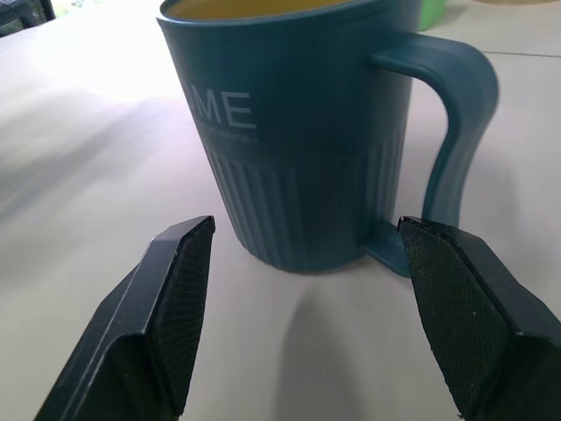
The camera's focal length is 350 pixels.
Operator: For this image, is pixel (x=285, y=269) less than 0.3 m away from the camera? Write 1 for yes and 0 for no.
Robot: 1
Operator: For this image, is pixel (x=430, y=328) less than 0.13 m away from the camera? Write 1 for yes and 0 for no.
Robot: 1
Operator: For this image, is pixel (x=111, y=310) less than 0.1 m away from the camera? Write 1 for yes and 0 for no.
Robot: 1
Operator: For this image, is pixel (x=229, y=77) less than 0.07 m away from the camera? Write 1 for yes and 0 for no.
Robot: 0
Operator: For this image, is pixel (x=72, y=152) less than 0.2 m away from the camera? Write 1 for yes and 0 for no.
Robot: 0
